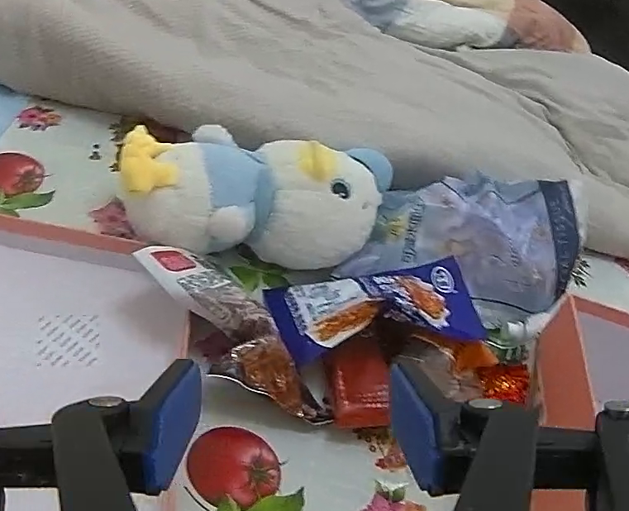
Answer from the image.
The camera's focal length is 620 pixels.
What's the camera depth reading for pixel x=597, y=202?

It's 76.1 centimetres away.

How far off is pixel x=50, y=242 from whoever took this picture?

About 50.5 centimetres.

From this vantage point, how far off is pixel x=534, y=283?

Roughly 58.3 centimetres.

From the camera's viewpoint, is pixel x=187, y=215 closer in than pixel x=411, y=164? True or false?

True

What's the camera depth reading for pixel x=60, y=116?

Estimated at 65.6 centimetres.

